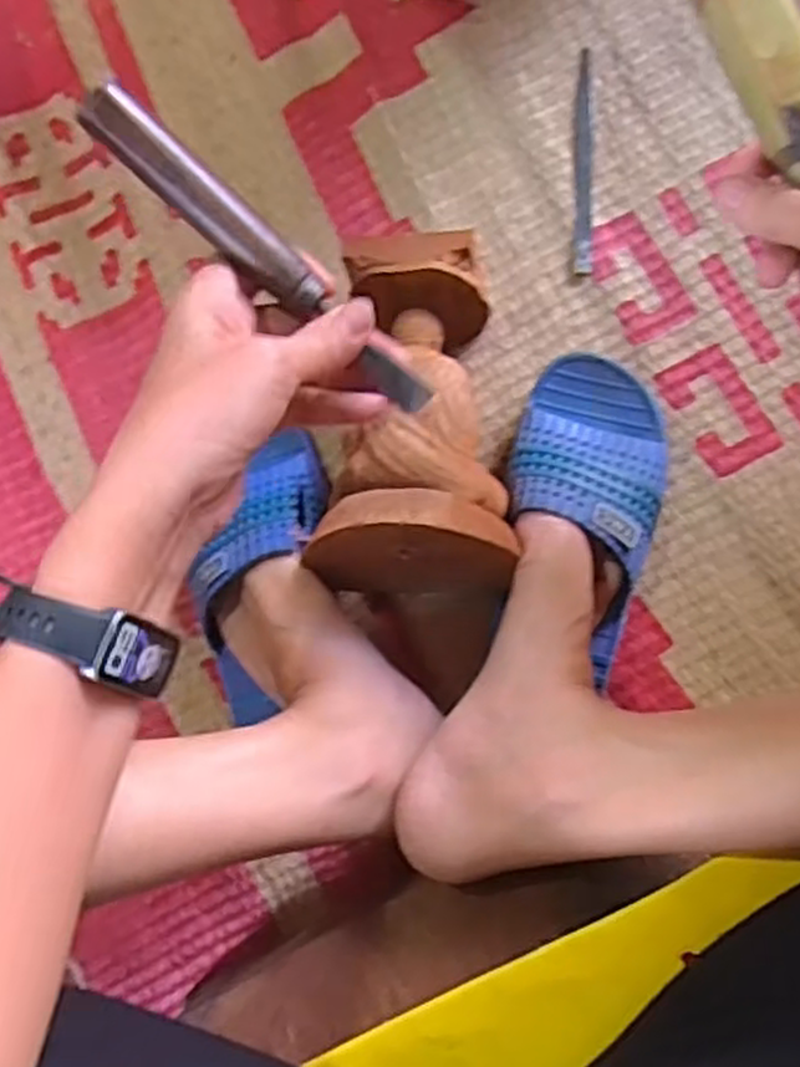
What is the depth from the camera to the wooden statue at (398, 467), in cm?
49.1
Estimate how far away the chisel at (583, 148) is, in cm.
55.3
